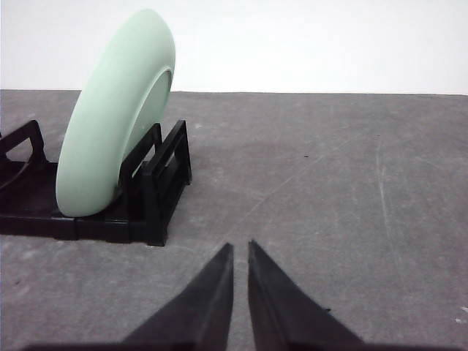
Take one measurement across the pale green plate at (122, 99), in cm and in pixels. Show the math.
True size ≈ 17.5 cm
Edges: (62, 211), (165, 24)
Size in the image = sqrt((165 - 62)^2 + (211 - 24)^2) = 213 px
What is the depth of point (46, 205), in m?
0.354
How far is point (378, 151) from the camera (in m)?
0.463
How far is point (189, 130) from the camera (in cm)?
53.2
